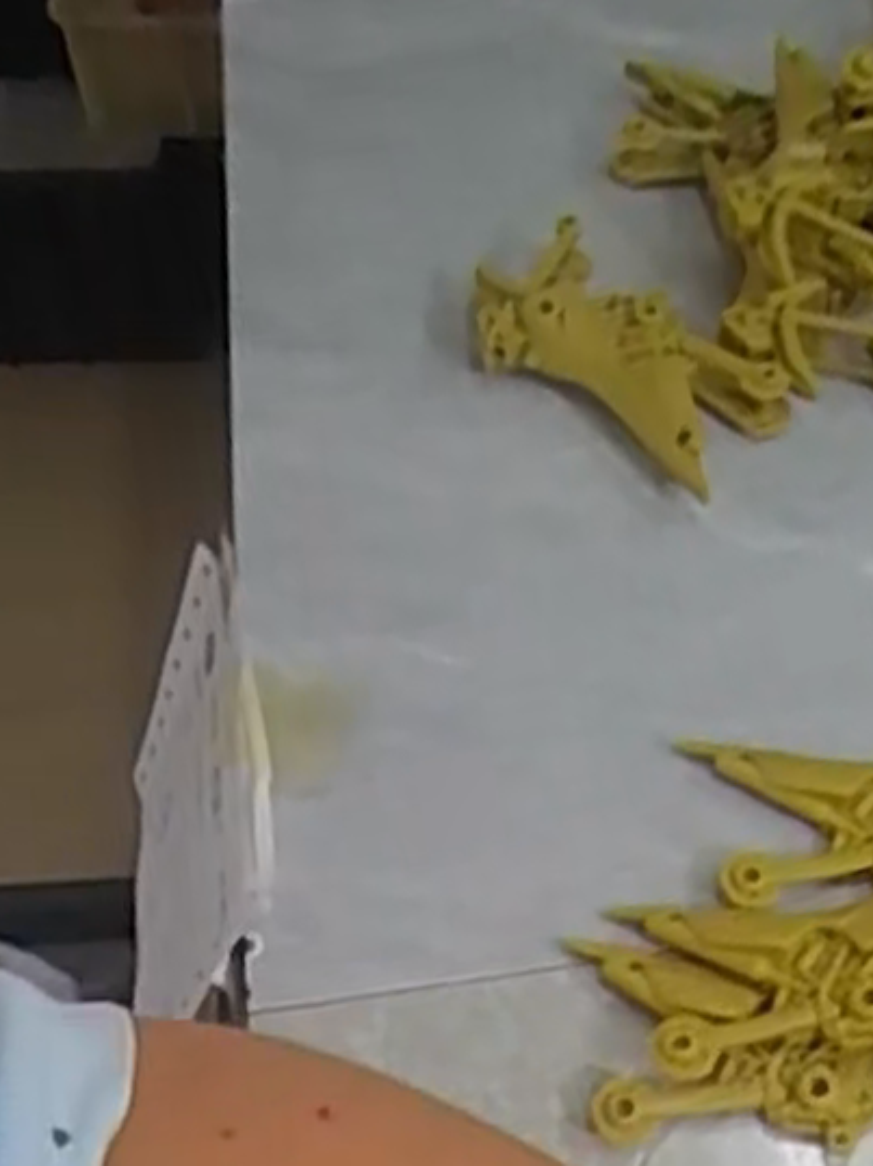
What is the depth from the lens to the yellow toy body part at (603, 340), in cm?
46.5
